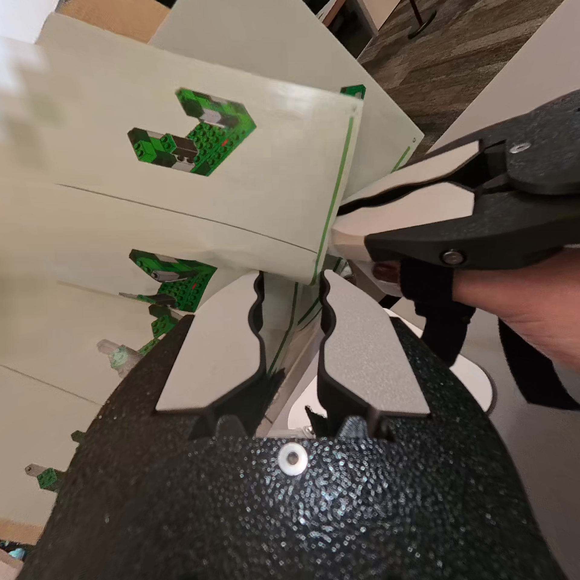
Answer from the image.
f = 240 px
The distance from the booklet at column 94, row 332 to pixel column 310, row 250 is 0.13m.
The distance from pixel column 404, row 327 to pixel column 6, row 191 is 0.19m.
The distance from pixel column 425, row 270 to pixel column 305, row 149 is 0.09m.
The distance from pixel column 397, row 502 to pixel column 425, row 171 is 0.14m.
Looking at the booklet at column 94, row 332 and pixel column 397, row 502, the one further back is the booklet at column 94, row 332.
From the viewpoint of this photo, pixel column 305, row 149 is 0.13m away.
